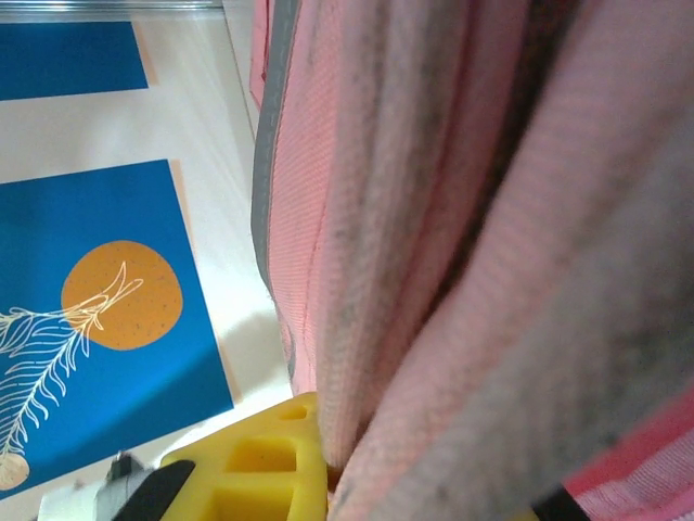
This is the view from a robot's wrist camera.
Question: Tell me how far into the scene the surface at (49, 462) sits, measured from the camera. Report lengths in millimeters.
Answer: 589 millimeters

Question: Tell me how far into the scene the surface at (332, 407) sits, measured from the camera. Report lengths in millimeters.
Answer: 73 millimeters

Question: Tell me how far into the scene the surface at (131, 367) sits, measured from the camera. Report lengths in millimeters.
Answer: 633 millimeters

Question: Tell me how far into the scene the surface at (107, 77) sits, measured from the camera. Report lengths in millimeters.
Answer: 616 millimeters

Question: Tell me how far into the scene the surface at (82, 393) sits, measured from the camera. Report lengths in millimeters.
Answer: 606 millimeters

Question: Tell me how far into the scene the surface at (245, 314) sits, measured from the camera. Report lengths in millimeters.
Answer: 704 millimeters

